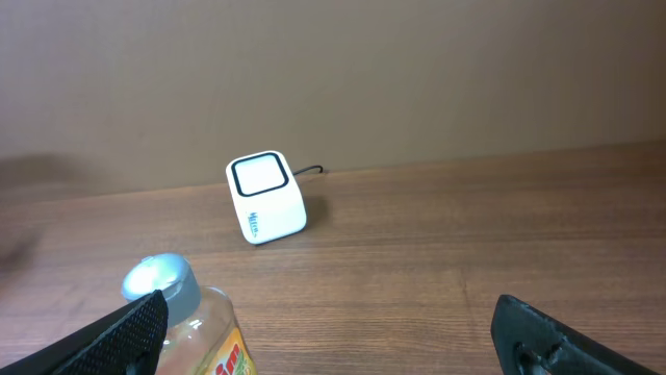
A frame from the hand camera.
### In image coordinates where y increases downward, which object has the smaller y value: the white scanner or the bottle at pixel 204,349?
the white scanner

### If this image were a map with north pointing up, which of the white scanner or the bottle at pixel 204,349 would lie further north?
the white scanner

### From the camera's perspective, should a hand pushing the white scanner sideways toward the gripper start on its left or right side?
left

### Would the bottle at pixel 204,349 sit on the left once the photo is rotated through 180 degrees?
no

### Suppose the planner mirrors the frame horizontally. Which side, left or right, holds the bottle at pixel 204,349?
right

### If the white scanner were put where the bottle at pixel 204,349 is and the bottle at pixel 204,349 where the white scanner is, would the bottle at pixel 204,349 be moving toward the camera?
no

